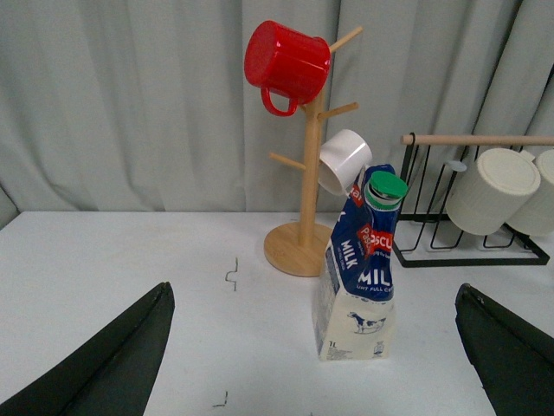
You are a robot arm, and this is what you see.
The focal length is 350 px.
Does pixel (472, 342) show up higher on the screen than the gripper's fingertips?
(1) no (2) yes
1
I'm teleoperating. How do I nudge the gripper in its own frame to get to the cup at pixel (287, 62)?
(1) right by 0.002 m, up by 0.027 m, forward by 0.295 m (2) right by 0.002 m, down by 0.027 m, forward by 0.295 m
1
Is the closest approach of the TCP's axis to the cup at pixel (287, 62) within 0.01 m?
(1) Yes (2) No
2
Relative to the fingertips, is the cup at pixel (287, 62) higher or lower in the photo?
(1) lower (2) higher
2
